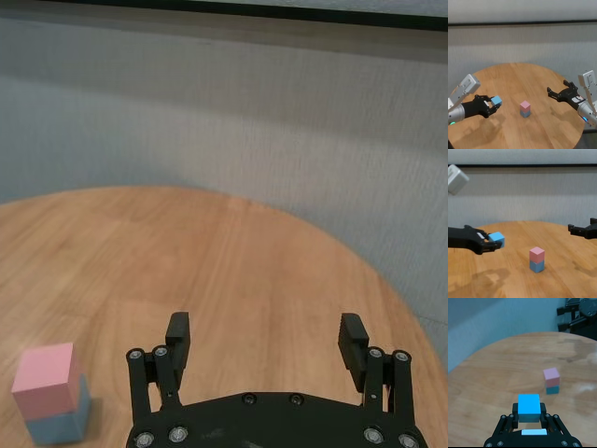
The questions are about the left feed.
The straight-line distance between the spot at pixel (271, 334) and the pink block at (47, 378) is 181 mm.
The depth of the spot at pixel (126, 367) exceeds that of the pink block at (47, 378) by 77 mm.
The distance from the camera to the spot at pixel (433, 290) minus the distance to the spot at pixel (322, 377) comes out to 188 mm.
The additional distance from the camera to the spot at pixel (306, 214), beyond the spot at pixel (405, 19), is 172 mm.
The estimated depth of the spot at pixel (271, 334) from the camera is 326 mm.
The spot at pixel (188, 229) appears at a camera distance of 473 mm.
